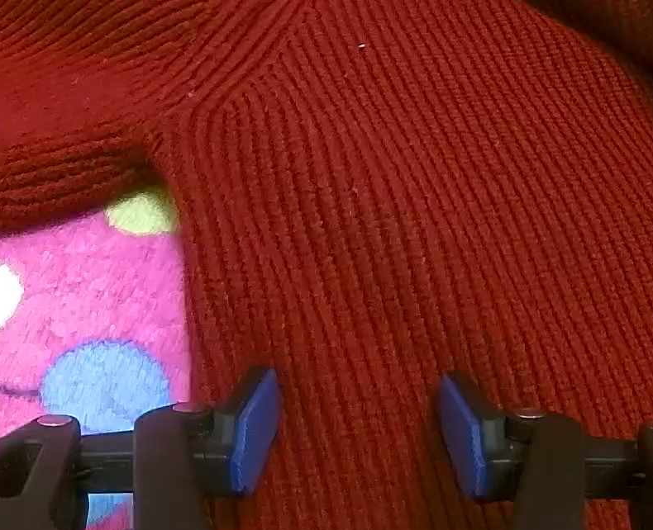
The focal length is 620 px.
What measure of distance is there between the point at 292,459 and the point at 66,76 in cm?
16.2

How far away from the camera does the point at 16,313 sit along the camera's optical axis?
0.590 feet

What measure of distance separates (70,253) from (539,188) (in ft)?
0.508

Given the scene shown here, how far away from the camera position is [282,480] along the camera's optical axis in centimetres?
14.3

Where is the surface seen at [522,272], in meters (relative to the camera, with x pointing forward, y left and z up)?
(0.172, -0.057, -0.003)

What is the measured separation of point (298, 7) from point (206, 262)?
0.116 meters

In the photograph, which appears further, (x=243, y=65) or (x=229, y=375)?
(x=243, y=65)

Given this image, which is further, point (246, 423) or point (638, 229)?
point (638, 229)

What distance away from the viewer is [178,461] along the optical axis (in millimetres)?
86

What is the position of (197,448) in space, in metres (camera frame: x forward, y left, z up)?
(0.099, 0.022, -0.031)

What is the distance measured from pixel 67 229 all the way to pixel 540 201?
15.6cm

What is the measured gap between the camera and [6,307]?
0.180 metres

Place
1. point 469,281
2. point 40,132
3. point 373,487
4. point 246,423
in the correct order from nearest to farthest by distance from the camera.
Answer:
point 246,423
point 373,487
point 469,281
point 40,132

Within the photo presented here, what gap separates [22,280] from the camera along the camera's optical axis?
18.5 cm

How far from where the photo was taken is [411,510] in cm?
14.0

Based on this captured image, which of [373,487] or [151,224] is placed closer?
[373,487]

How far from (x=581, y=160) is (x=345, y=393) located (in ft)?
0.378

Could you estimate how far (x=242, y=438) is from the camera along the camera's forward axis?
0.341 feet

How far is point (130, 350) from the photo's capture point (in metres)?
0.178

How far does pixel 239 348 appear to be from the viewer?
0.159m

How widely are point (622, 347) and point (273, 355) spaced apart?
9.6cm

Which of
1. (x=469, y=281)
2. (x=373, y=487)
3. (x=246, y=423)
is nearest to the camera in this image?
(x=246, y=423)

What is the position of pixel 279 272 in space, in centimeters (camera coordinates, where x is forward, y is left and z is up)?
(17.1, 1.3, -0.2)
